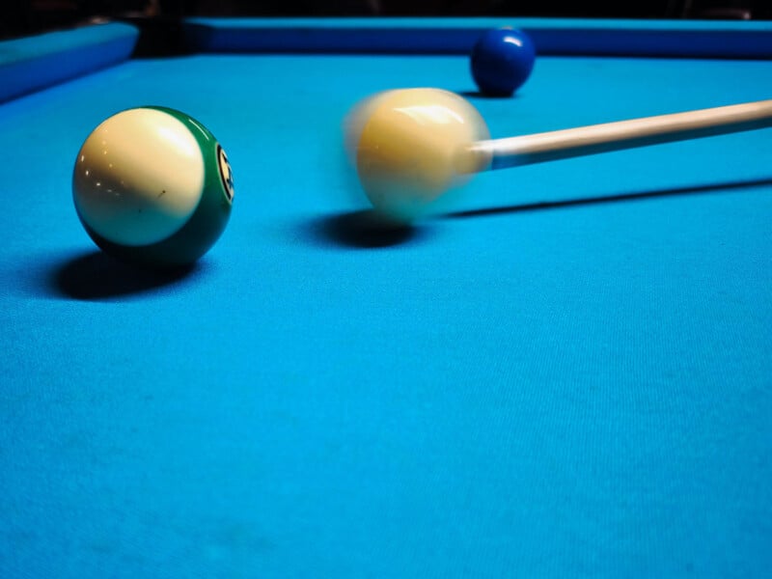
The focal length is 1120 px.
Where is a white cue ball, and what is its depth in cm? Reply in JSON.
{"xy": [413, 149], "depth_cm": 46.5}
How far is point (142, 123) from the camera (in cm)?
43.3
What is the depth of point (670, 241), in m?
0.490
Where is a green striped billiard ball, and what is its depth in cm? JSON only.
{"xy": [153, 187], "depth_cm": 42.5}
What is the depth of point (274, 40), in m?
1.010
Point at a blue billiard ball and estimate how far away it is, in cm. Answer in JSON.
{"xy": [502, 61], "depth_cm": 76.3}
